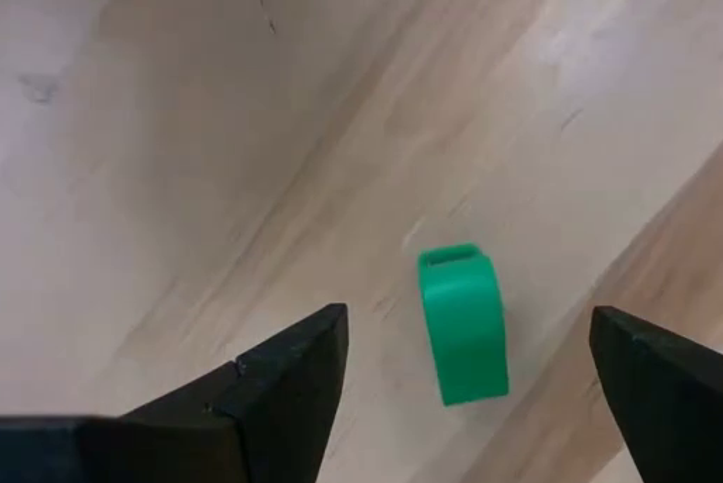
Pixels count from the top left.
The small green stapler at pixel x=464, y=324: how wide? I need it in millimetres. Tell me briefly.
Probably around 18 mm.
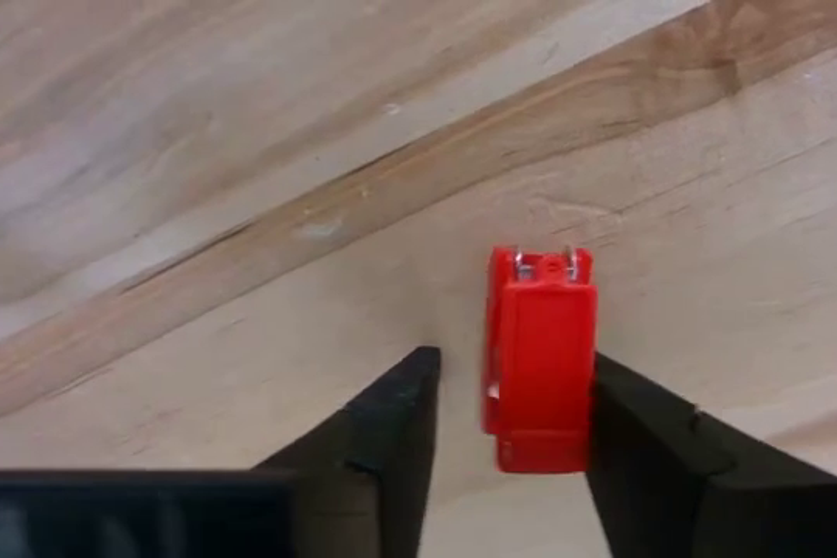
The stapler at pixel x=540, y=360: how wide? I need it in millimetres. Tell me briefly.
Probably around 18 mm.
